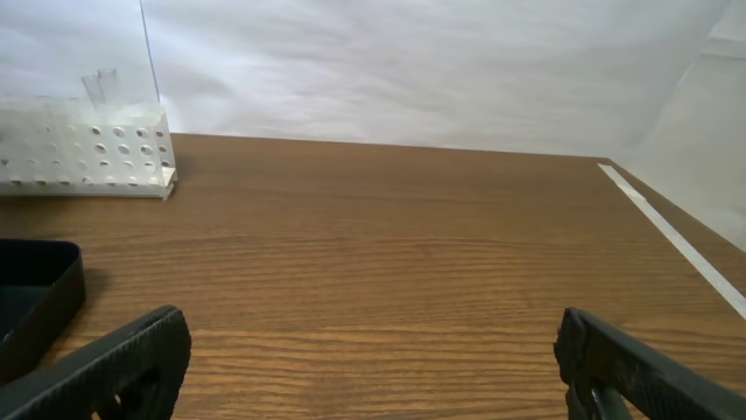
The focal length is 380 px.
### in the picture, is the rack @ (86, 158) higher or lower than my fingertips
Higher.

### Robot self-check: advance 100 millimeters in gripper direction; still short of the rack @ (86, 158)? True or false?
True.

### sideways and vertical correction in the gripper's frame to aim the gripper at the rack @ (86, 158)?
12.1 inches to the left, 2.5 inches down.

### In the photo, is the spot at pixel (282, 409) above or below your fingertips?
Below.

